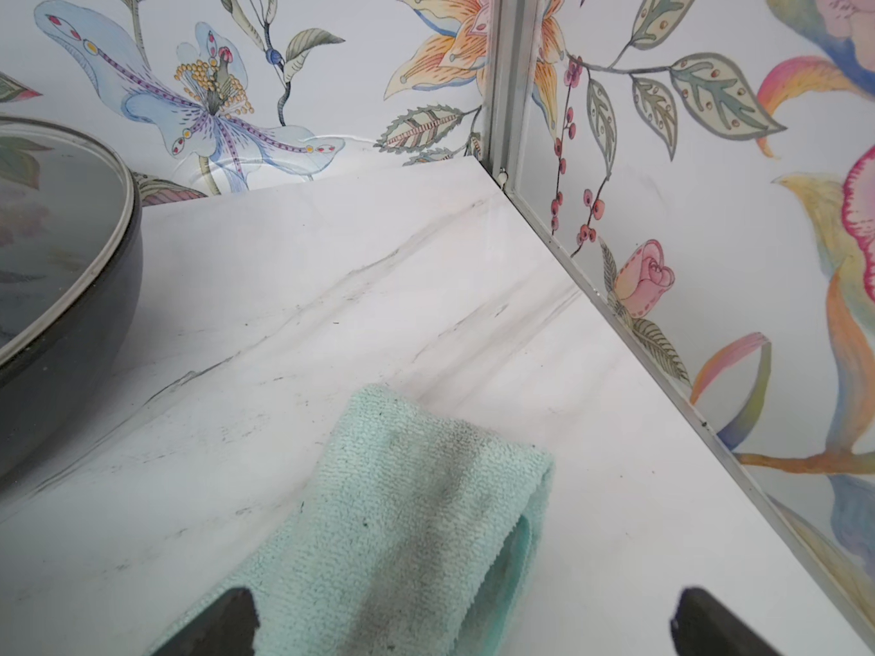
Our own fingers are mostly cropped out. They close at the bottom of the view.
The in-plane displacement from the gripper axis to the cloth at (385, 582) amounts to 3.2 centimeters left and 5.6 centimeters down.
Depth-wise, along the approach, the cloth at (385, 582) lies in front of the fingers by 5.3 centimeters.
